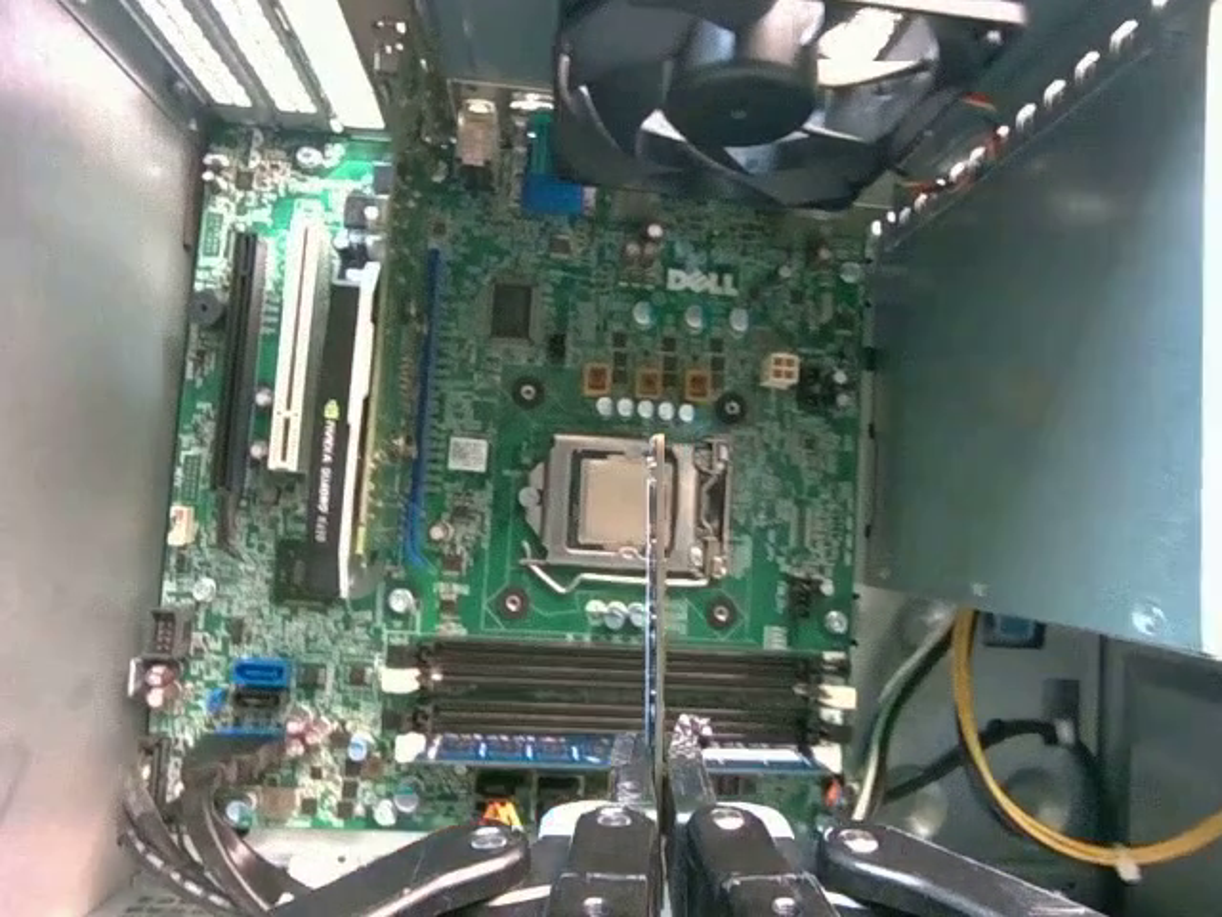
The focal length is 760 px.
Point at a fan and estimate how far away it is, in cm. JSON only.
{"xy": [766, 104], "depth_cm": 18.3}
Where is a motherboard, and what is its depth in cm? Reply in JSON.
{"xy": [447, 339], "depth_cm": 27.4}
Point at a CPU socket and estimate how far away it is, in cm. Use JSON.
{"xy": [583, 501], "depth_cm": 27.0}
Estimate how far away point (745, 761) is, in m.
0.250
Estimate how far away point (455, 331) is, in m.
0.274
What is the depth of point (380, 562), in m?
0.230
